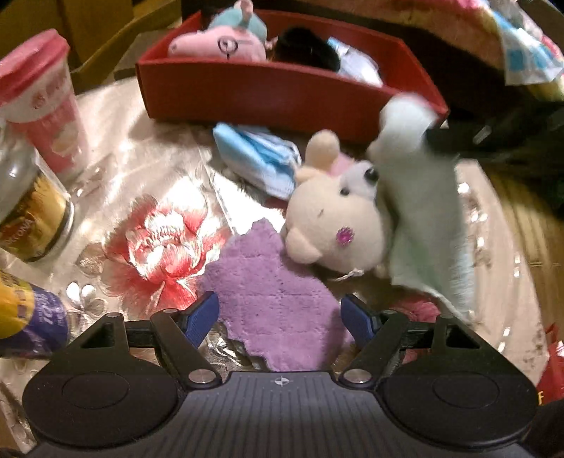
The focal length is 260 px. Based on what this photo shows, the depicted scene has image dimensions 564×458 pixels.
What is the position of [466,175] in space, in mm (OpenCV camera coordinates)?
(237, -79, 270)

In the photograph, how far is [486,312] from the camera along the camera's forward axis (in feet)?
0.667

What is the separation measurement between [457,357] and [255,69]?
218mm

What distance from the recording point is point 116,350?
6.3 centimetres

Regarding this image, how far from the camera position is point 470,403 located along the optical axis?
4.0 cm

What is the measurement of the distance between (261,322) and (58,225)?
0.177m

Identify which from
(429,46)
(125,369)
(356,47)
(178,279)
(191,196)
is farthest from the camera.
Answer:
(429,46)

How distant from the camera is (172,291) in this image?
17.3cm

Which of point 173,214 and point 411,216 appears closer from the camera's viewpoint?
point 411,216

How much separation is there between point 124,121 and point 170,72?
9.1 cm

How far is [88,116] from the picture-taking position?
0.730 ft

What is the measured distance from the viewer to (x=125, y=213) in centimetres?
18.9

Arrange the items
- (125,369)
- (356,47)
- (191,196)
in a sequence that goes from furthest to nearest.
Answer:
(356,47) > (191,196) > (125,369)

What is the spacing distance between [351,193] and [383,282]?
8.2cm

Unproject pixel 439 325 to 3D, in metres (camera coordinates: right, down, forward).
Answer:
(0.058, 0.032, 0.081)

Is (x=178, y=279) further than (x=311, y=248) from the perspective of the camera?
Yes

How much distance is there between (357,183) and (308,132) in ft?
0.331

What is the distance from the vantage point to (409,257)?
159mm

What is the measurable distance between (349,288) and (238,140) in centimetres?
14.4

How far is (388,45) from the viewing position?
0.893ft

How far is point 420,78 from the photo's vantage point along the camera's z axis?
0.225 meters

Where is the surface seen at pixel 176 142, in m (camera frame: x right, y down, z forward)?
(-0.099, -0.090, 0.223)

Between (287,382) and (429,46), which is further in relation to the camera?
(429,46)
